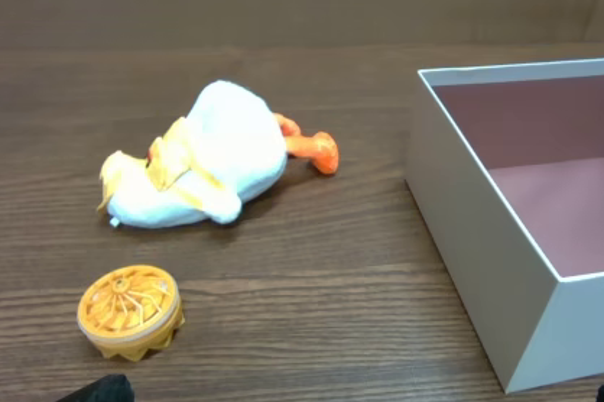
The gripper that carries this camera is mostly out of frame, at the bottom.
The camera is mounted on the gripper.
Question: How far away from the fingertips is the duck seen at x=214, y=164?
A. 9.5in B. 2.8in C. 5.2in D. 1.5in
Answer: A

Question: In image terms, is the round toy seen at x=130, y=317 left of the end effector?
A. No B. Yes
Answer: B

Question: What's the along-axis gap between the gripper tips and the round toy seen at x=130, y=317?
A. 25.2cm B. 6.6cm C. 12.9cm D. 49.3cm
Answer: C

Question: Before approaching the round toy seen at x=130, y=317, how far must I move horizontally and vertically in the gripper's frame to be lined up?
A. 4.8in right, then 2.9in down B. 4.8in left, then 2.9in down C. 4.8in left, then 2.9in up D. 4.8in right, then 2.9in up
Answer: B

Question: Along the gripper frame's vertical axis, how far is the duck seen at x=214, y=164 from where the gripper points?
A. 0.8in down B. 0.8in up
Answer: A

